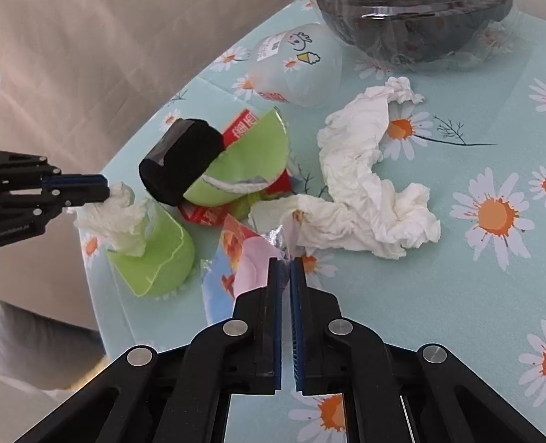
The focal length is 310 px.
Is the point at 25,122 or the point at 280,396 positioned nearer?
the point at 280,396

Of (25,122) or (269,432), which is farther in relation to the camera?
(25,122)

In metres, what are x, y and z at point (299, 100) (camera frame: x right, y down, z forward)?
(0.024, -0.109, 0.263)

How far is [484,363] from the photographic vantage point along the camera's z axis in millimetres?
129

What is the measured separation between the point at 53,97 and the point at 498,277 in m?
0.724

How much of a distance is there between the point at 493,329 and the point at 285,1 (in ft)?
2.612

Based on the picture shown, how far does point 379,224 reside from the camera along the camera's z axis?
173mm

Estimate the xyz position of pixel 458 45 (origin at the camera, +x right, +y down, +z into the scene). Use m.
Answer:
(0.161, -0.148, 0.197)

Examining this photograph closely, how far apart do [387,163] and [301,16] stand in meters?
0.326

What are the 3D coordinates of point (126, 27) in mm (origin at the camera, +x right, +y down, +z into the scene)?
(-303, -384, 478)

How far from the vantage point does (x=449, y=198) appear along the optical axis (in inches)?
7.16

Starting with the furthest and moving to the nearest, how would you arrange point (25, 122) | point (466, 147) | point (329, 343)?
point (25, 122) > point (466, 147) > point (329, 343)

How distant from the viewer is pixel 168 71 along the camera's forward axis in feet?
1.935

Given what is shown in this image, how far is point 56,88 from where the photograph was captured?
464mm

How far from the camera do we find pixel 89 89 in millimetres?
510

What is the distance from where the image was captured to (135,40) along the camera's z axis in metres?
0.505

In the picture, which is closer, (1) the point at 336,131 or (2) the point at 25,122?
(1) the point at 336,131

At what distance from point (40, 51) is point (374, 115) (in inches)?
24.18

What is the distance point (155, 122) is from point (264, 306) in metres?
0.409

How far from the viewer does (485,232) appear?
6.32 inches

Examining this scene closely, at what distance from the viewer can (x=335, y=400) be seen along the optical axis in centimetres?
15.9

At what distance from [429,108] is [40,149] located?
70.3cm

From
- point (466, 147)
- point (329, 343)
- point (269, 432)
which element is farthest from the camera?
point (466, 147)
